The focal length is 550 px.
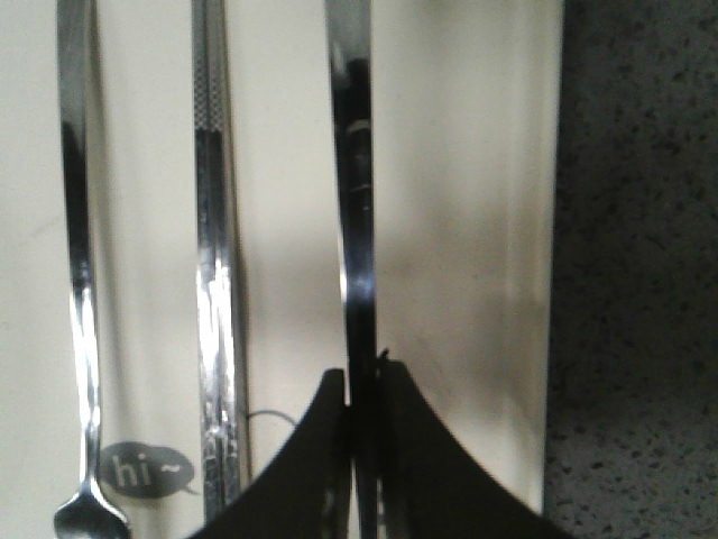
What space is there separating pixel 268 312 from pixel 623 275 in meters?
0.09

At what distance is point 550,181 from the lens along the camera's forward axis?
0.14m

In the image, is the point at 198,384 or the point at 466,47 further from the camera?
the point at 198,384

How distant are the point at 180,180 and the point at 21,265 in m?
0.06

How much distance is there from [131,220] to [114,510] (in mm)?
81

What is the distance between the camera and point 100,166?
15.5 cm

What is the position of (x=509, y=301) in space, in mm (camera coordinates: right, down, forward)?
(39, 11, 141)

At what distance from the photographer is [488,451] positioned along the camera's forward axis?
14.9cm

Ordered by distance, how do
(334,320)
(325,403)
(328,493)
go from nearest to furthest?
(328,493), (325,403), (334,320)

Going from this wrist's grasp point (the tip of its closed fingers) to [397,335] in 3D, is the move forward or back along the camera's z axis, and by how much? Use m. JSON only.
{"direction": "forward", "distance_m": 0.032}

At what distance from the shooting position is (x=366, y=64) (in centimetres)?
10.3

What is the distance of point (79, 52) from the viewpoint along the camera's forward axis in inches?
5.91

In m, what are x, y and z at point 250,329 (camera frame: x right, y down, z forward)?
(-0.030, 0.021, 0.157)

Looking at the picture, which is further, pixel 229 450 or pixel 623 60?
pixel 229 450

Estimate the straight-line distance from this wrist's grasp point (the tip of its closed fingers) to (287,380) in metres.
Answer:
0.05

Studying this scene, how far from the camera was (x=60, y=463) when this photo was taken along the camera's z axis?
0.571 ft

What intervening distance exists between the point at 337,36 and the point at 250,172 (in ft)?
0.18

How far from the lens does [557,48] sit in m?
0.13

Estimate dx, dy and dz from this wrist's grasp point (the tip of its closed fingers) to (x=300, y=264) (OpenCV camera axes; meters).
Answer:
(-0.018, -0.030, 0.034)

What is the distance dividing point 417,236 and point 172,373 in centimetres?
8.2

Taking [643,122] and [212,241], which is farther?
[212,241]

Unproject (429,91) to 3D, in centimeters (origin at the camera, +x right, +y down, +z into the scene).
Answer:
(1.8, -4.1, 13.7)

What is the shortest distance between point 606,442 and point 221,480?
10.7 cm

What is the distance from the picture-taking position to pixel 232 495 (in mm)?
163

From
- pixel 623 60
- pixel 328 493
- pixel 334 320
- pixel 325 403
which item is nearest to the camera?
pixel 328 493

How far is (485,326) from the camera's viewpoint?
144 millimetres

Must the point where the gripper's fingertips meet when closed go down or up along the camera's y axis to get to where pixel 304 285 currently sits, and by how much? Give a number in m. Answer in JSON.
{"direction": "up", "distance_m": 0.024}
